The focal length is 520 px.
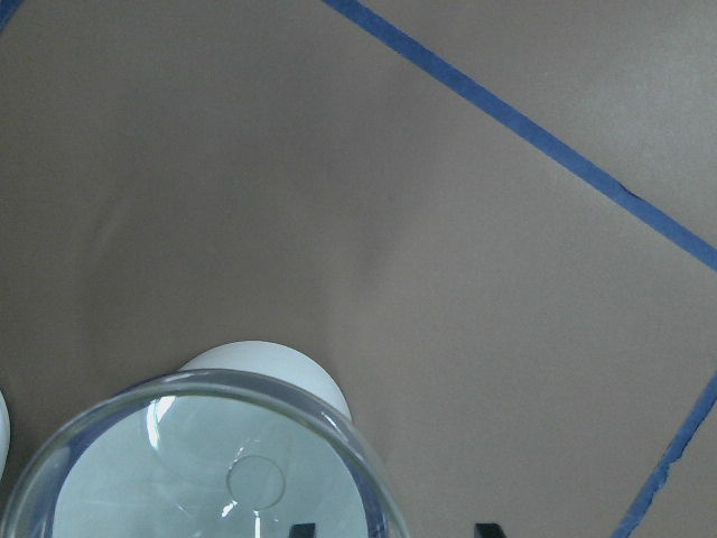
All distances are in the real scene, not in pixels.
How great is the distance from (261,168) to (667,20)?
216 mm

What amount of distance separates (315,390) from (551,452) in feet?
0.416

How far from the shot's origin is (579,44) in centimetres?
25.7

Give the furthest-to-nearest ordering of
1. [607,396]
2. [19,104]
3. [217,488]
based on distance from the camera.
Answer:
[607,396], [19,104], [217,488]

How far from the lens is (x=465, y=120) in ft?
0.833

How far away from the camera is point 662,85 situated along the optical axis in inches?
10.24

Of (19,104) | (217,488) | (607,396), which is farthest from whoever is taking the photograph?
(607,396)

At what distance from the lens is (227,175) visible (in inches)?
9.73

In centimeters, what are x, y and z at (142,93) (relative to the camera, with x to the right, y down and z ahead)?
(-10.1, -8.3, 24.3)

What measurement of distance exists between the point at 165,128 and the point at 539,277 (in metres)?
0.195

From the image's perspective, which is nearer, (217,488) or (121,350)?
(217,488)

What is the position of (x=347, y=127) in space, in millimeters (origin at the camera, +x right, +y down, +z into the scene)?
(-5, -69, 250)

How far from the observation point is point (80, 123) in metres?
0.242

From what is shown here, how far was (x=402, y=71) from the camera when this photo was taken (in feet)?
0.824

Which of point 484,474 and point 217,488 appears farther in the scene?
point 484,474

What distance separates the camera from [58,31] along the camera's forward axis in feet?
0.788

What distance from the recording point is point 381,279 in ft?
0.833

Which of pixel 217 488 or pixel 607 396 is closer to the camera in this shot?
pixel 217 488

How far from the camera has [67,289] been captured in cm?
24.3

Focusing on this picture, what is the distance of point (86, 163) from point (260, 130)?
82 millimetres

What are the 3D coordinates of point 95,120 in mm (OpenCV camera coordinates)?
(-123, -70, 242)

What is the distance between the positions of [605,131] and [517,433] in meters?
0.157
